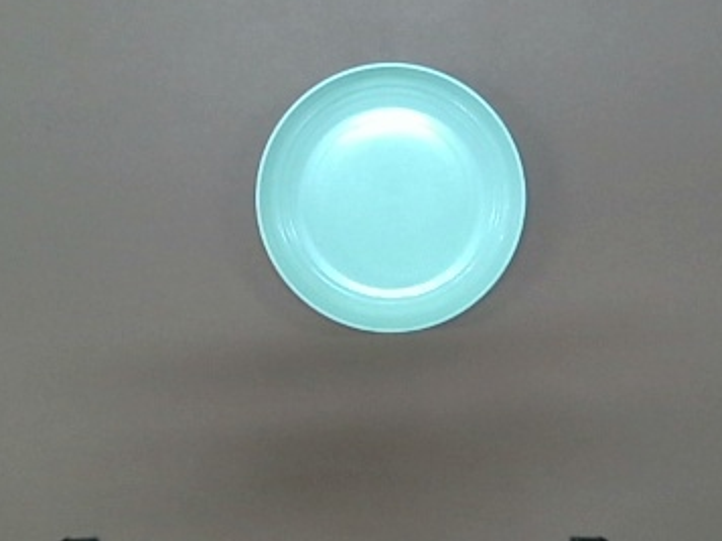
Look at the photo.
estimated 3D distance, the surface at (572, 203) to the surface at (187, 120): 299 millimeters
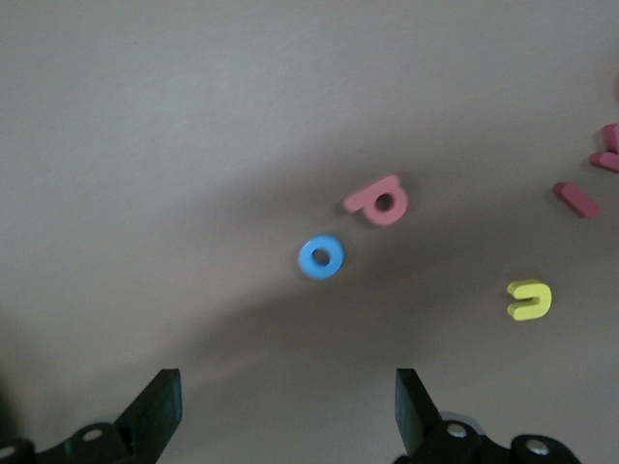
estimated 3D distance, the surface at (526, 218) to the surface at (279, 222): 147 millimeters
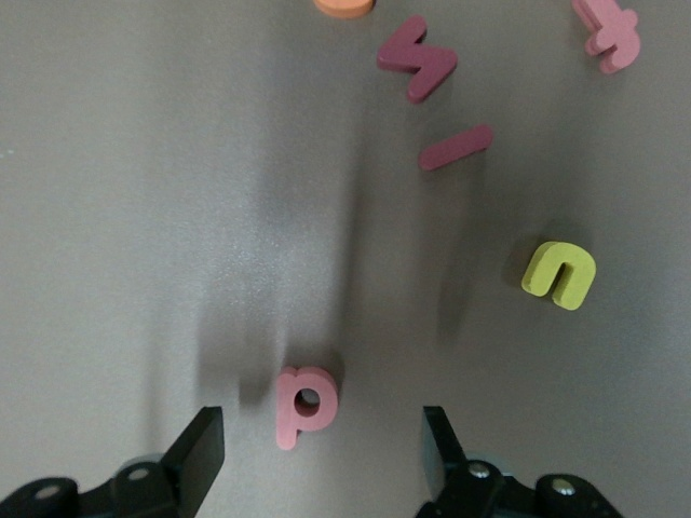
estimated 3D distance, the surface at (330, 369) to the surface at (243, 468): 57 millimeters
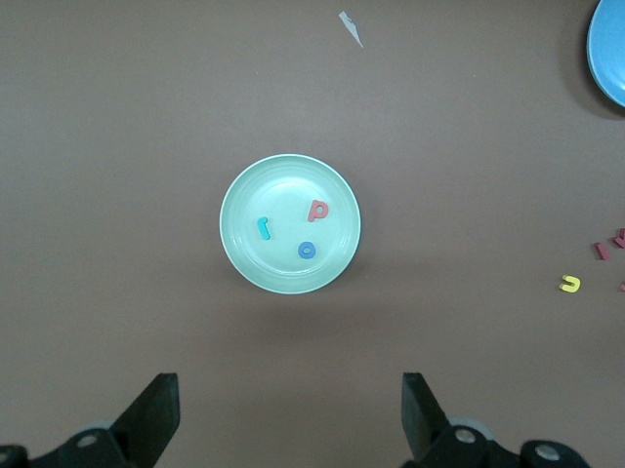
estimated 3D distance, the surface at (344, 413) to the surface at (351, 19): 583 millimeters
